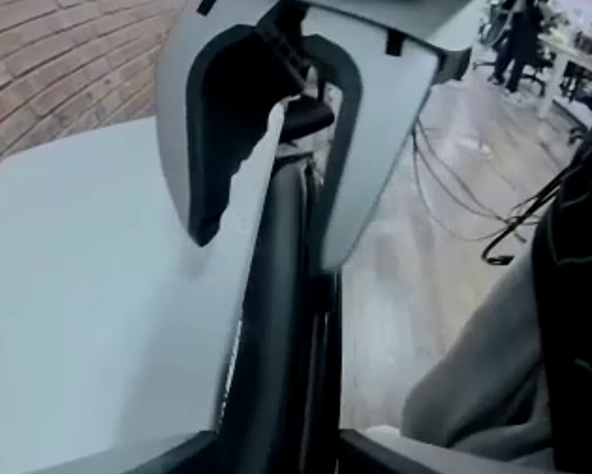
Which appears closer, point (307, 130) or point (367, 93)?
point (367, 93)

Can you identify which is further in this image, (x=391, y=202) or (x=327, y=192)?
(x=391, y=202)

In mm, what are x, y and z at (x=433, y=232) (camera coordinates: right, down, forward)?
(647, -37, 1296)

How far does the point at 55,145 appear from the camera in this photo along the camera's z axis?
1.353 ft

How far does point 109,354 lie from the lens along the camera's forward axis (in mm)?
150

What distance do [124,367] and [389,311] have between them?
993 mm

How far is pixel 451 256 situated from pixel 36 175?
1.395 meters

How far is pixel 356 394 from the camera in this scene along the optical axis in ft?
2.607

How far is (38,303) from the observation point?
0.585ft

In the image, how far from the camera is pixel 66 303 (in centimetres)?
17.8

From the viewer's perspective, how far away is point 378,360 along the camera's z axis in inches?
34.36

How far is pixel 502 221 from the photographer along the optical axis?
54.55 inches

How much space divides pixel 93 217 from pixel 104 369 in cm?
17.3

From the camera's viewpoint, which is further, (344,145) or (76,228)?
(76,228)

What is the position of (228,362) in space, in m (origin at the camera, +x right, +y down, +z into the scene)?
(-0.039, 0.071, 0.148)

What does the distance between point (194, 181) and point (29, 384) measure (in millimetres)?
186

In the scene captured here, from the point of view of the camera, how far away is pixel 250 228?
226 millimetres
